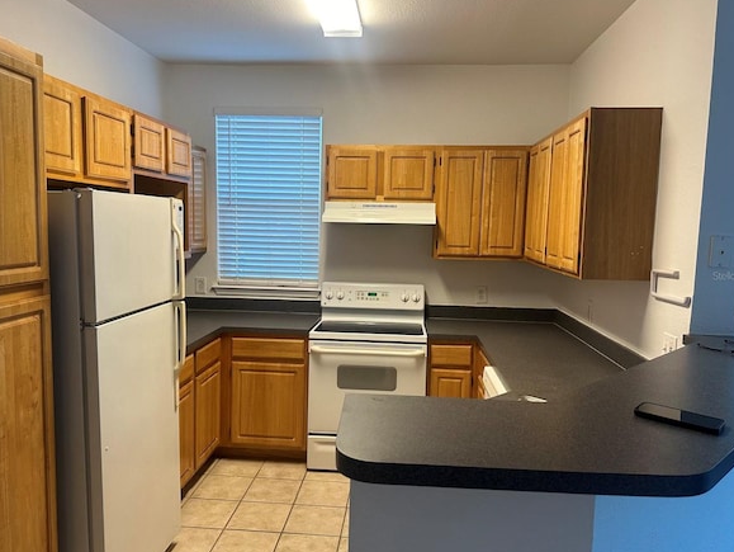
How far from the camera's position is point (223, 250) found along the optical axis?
3861mm

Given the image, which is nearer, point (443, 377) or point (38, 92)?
point (38, 92)

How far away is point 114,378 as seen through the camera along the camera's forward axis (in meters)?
1.93

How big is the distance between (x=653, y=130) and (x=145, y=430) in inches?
95.8

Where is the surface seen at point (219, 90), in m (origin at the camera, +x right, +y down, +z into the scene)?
(-1.05, -1.32, 3.74)

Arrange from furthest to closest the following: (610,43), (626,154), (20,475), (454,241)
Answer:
(454,241)
(610,43)
(626,154)
(20,475)

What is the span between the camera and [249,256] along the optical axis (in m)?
3.86

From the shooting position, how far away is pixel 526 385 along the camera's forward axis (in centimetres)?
222

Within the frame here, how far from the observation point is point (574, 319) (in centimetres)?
328

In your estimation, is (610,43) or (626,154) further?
(610,43)

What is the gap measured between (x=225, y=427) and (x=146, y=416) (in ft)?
4.17

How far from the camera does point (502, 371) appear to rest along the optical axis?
2.45 metres

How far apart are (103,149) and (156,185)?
3.10 feet

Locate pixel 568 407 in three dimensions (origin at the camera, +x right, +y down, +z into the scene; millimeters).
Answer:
(493, 323, 1301)

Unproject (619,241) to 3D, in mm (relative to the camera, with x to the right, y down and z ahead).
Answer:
(1057, -144, 2232)

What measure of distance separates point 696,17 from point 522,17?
0.95m

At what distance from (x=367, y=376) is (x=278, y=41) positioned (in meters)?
2.11

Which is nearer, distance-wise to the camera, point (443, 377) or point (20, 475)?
point (20, 475)

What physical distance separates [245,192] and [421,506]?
313cm

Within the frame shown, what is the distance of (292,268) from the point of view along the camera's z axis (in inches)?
152

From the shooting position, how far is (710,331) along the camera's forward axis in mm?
1958

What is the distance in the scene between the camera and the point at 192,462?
2940 mm

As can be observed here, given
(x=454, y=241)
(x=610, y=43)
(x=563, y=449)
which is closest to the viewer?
(x=563, y=449)
